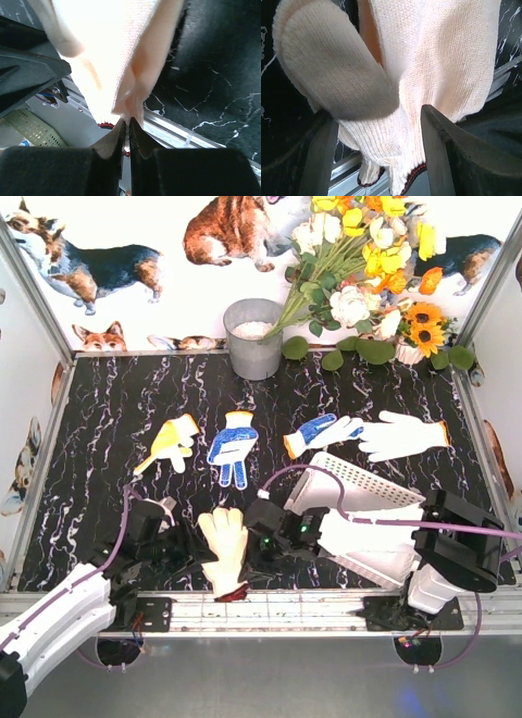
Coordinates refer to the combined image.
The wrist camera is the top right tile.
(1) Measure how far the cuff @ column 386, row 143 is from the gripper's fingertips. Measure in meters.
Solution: 0.020 meters
